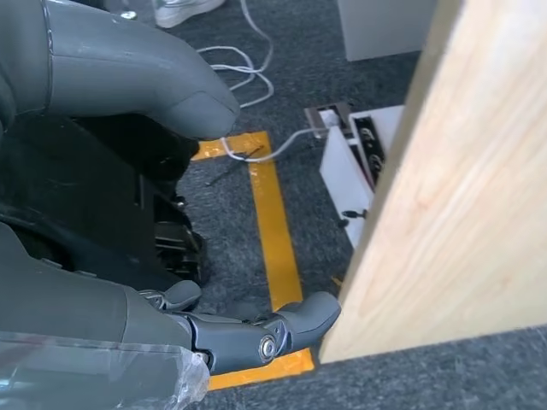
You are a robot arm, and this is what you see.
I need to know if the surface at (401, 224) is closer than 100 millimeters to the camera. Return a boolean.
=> false
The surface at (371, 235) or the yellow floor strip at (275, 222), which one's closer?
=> Should be the surface at (371, 235).
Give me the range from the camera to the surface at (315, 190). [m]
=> 0.863 meters, roughly.
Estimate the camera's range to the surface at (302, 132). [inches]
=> 35.9 inches from the camera.
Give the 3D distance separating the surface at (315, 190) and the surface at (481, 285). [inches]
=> 18.2 inches or so.
